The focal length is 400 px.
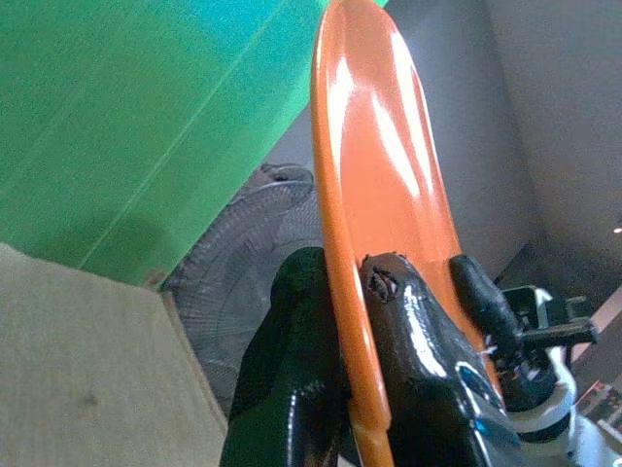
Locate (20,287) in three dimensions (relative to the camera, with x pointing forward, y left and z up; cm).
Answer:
(30.5, 22.6, -4.2)

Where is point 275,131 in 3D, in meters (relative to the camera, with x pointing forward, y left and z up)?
(0.429, 0.040, 0.110)

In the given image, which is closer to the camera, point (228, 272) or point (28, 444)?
point (28, 444)

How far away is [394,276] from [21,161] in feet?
1.113

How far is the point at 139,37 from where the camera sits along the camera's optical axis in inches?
12.10

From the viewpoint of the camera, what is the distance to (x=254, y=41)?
363 millimetres

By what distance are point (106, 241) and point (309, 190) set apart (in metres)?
0.413

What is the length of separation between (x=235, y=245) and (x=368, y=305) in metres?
0.594

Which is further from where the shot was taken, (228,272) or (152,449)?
(228,272)

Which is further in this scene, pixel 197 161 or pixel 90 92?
pixel 197 161

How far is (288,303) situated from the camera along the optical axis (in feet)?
0.225

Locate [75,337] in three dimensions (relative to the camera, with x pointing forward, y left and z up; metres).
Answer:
(0.305, 0.183, -0.080)

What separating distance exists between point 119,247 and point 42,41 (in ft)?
0.622

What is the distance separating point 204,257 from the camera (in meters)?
0.626

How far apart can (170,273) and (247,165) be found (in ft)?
0.494

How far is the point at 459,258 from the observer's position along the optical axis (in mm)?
248

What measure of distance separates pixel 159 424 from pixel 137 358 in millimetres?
70

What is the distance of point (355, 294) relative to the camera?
0.212 ft

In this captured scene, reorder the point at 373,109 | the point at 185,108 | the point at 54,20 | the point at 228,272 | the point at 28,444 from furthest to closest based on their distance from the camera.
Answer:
the point at 228,272 → the point at 185,108 → the point at 54,20 → the point at 28,444 → the point at 373,109

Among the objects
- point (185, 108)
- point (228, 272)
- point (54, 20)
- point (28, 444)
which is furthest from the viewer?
point (228, 272)

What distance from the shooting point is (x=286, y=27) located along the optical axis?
0.373 m

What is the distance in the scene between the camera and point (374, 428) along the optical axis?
5.8 centimetres

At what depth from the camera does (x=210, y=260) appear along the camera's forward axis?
0.629 meters
